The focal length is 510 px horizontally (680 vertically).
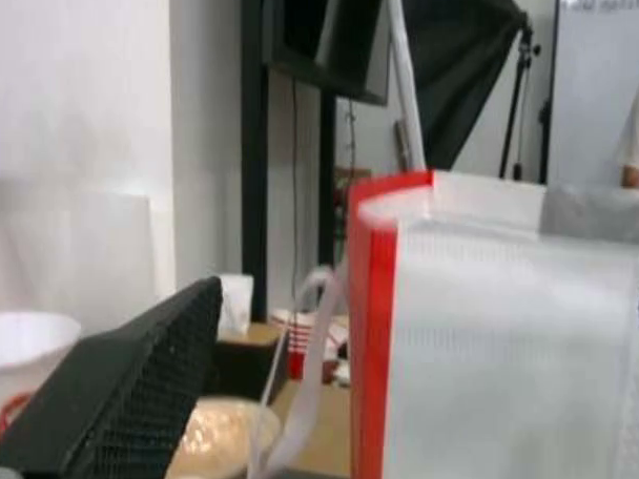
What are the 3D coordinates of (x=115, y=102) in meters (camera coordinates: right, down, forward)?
(-0.334, -0.169, 0.904)

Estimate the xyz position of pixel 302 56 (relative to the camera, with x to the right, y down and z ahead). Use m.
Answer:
(-0.027, -0.244, 0.935)

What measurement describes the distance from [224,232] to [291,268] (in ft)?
0.95

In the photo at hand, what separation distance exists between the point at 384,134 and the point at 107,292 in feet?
6.00

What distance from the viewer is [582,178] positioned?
88.15 inches

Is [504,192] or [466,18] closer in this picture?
[504,192]

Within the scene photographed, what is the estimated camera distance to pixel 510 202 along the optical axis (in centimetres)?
37.3

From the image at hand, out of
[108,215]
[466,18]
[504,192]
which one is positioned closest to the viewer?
[504,192]

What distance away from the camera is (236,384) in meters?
0.77

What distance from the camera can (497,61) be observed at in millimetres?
1294

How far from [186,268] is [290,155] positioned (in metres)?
0.40

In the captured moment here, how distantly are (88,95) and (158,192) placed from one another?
0.17 metres

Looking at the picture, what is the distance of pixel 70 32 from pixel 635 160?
1.64 meters

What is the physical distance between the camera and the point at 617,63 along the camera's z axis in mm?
2123

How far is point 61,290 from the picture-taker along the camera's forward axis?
3.206 feet

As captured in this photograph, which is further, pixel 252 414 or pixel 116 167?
pixel 116 167

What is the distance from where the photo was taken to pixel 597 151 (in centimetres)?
219.1

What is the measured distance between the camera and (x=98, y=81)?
909 mm

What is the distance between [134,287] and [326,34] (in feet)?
1.66

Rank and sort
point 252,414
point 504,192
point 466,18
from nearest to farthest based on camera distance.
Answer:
1. point 504,192
2. point 252,414
3. point 466,18

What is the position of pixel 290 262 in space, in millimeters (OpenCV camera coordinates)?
(-66, 45, 1286)

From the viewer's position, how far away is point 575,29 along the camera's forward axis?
7.110 ft
